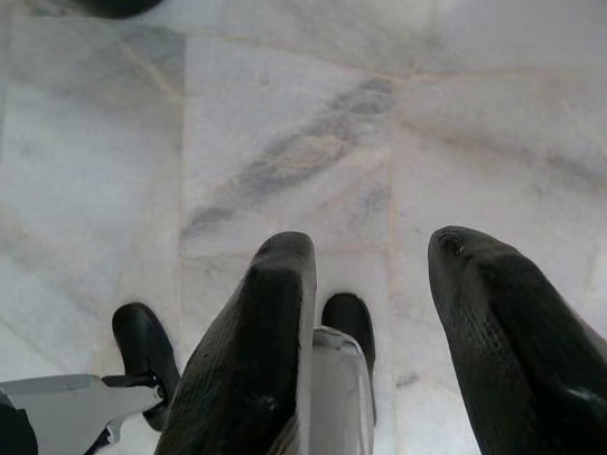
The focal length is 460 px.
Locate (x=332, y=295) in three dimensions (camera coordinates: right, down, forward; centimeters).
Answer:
(4.2, 9.8, 65.6)

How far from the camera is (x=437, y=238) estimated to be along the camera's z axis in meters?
0.10

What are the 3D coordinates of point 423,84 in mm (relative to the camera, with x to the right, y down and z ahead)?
(178, -210, 658)

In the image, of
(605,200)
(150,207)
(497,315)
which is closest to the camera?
(497,315)

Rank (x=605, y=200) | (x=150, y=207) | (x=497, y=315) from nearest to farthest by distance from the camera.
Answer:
(x=497, y=315), (x=605, y=200), (x=150, y=207)

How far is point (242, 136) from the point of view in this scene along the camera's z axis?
698 mm

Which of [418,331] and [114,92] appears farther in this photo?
[114,92]

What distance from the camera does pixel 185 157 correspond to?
28.07 inches

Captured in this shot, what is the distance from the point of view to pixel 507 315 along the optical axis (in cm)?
6.2

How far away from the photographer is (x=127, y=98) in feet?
2.44

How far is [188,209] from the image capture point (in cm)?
70.5

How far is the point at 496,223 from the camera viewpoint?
629 millimetres

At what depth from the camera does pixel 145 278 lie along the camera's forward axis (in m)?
0.71

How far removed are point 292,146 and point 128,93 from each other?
293 millimetres

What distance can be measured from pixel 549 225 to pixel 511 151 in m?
0.12

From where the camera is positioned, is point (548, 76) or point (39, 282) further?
point (39, 282)

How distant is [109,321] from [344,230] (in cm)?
39.2

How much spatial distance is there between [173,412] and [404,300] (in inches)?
23.68

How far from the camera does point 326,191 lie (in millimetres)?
667

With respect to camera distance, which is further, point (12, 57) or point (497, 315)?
point (12, 57)

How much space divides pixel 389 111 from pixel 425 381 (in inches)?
15.26

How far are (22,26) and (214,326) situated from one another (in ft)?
3.22

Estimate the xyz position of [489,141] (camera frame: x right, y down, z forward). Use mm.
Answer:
(269, -123, 639)
